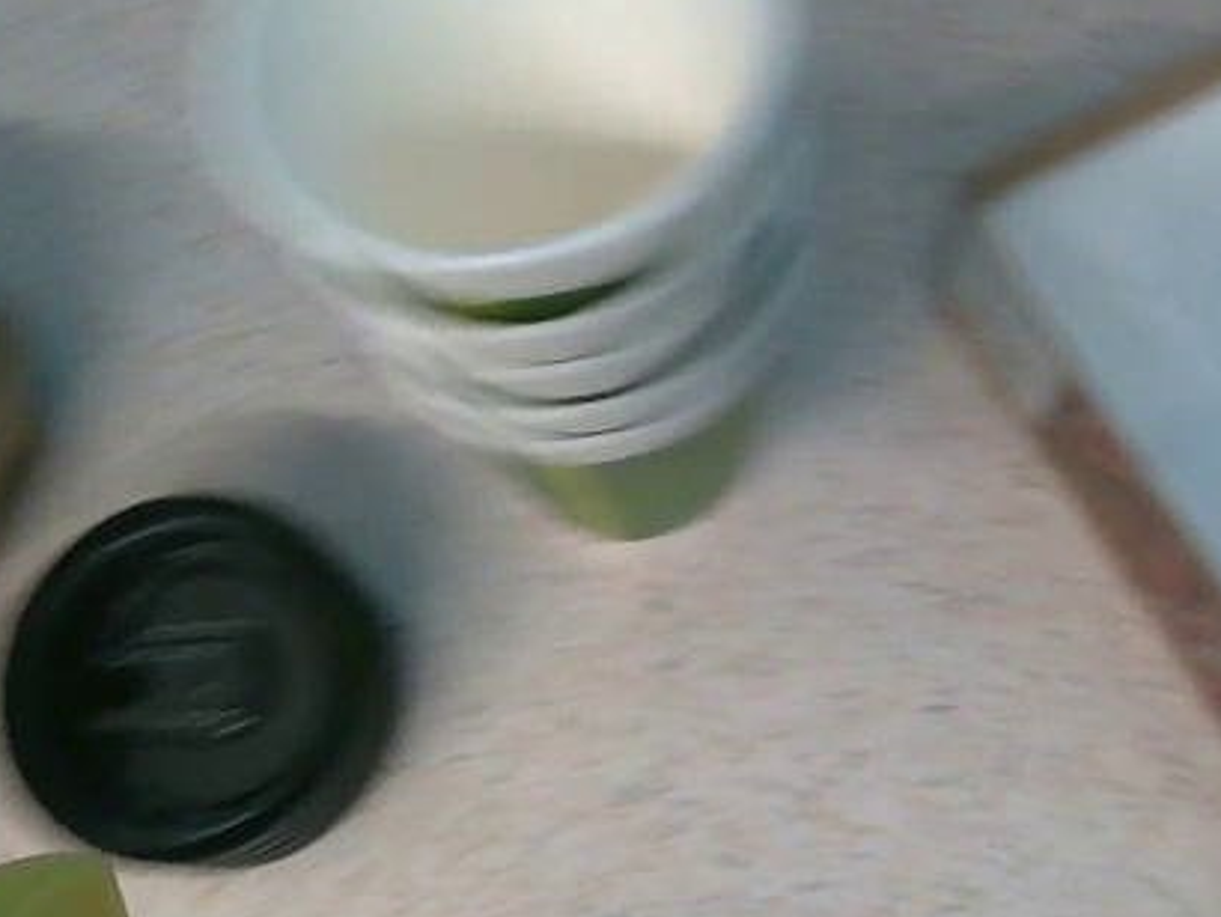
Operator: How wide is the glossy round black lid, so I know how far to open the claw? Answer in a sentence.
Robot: The true width of the glossy round black lid is 9.3 centimeters.
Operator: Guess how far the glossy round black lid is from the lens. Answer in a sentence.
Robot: The camera is separated from the glossy round black lid by 29.0 centimeters.
